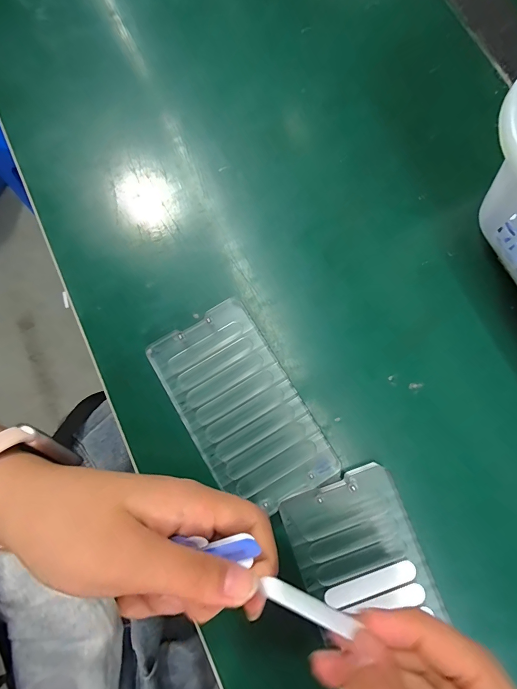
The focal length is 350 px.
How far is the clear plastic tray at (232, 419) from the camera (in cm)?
21.4
